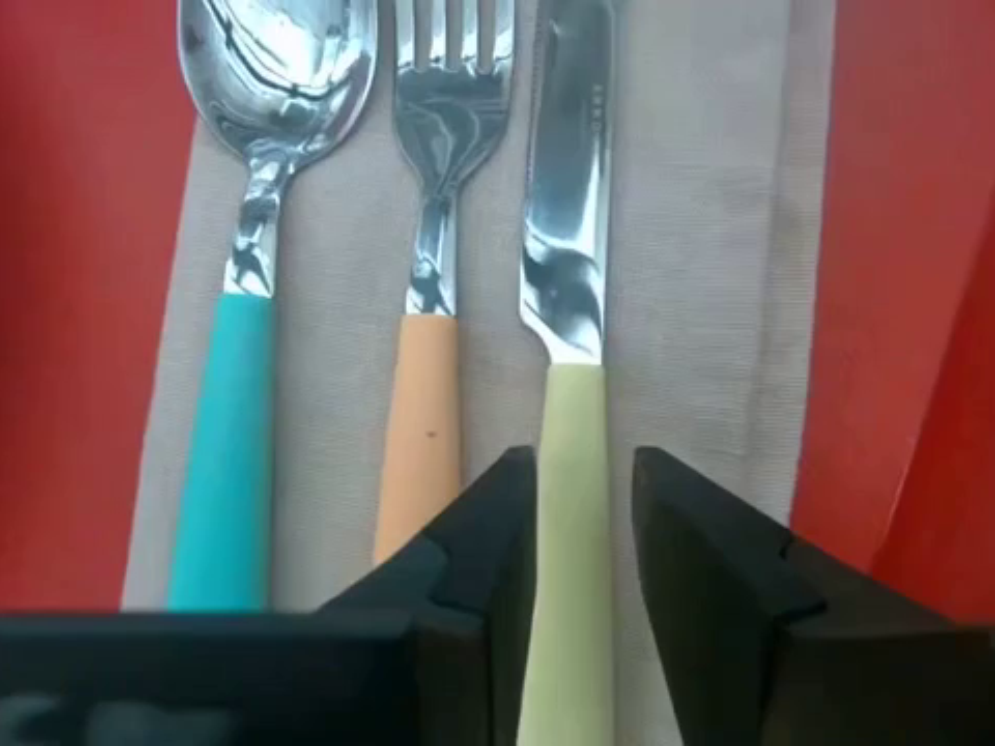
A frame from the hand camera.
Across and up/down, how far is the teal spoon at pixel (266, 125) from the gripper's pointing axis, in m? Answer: In gripper coordinates, pointing the fingers straight at the teal spoon at pixel (266, 125) calls for a shift of 0.063 metres left and 0.055 metres up.
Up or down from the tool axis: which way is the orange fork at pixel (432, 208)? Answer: In the gripper's own frame, pointing straight at the orange fork at pixel (432, 208) requires the gripper to move up.
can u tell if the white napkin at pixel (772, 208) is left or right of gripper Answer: Confirmed: right.
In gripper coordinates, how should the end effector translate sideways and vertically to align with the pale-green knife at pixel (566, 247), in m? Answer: To center the pale-green knife at pixel (566, 247) on the tool axis, the gripper moves 0.002 metres left and 0.034 metres up.
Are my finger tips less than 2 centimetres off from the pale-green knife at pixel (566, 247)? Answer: No
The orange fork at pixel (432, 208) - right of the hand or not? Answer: No
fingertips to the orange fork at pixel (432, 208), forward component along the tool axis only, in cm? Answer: The orange fork at pixel (432, 208) is 3.7 centimetres ahead.
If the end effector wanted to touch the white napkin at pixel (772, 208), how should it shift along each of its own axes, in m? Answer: Measured from the fingertips in the gripper's frame, the white napkin at pixel (772, 208) lies 0.035 metres right, 0.041 metres up and 0.029 metres forward.
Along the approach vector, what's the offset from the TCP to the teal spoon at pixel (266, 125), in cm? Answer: About 5.0 centimetres.
